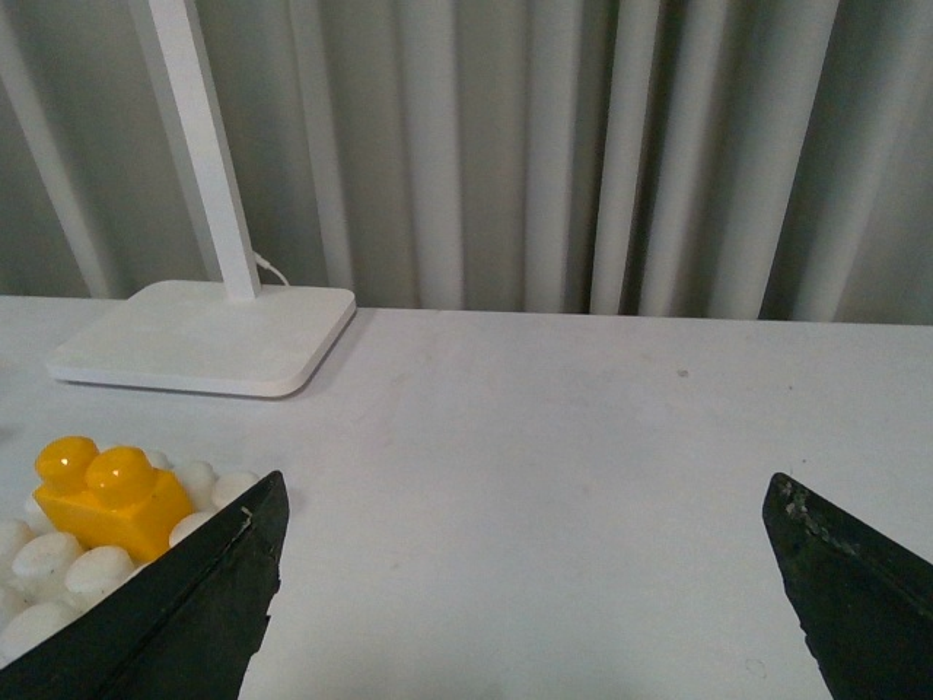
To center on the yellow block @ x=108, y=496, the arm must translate left.
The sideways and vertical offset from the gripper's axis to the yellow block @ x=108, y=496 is 0.16 metres to the left and 0.11 metres down.
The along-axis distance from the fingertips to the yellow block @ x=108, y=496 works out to 0.11 metres.
